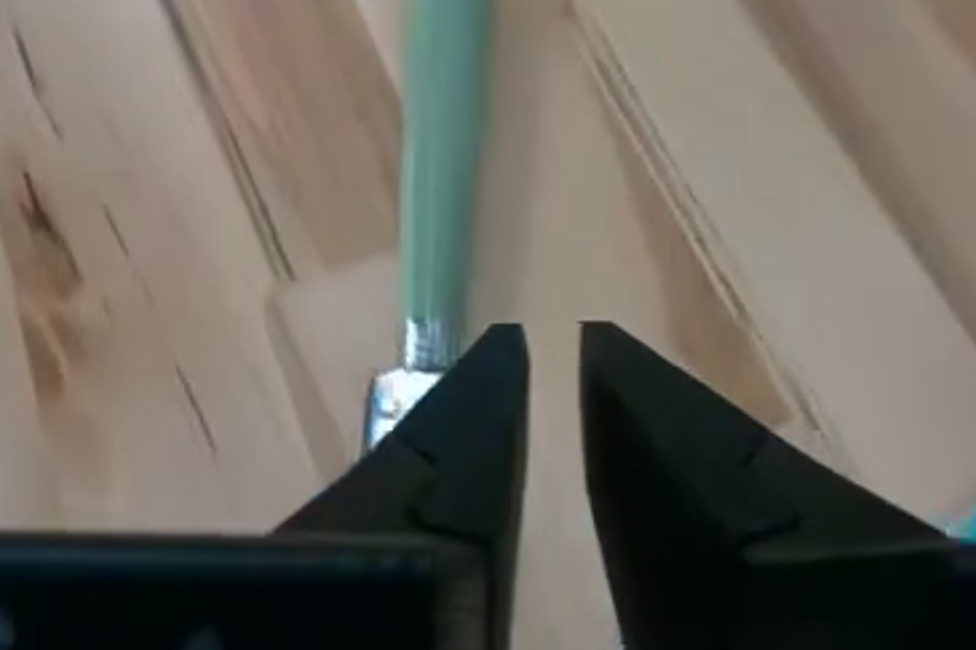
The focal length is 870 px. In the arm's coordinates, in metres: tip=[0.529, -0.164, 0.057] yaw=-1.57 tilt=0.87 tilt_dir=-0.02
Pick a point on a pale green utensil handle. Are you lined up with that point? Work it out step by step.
Pale green utensil handle: at (453, 14)
Going straight down, the gripper lands at: (537, 456)
Offset right in the image ≈ -0.016 m
Offset up in the image ≈ 0.088 m
Image right, in the arm's axes = (cos(yaw), sin(yaw)) = (cos(-1.57), sin(-1.57)) = (0.001, -1.000)
Image up, in the arm's axes = (-sin(yaw), cos(yaw)) = (1.000, 0.001)
Move = offset right × image right + offset up × image up = -0.016 × (0.001, -1.000) + 0.088 × (1.000, 0.001) = (0.088, 0.016) m
Target = tip + move = (0.529, -0.164) + (0.088, 0.016) = (0.617, -0.148) m
Length of the move = √(0.088² + 0.016²) = 0.089 m
Lined up (within 0.02 m)? 0.089 ≥ 0.02, so no
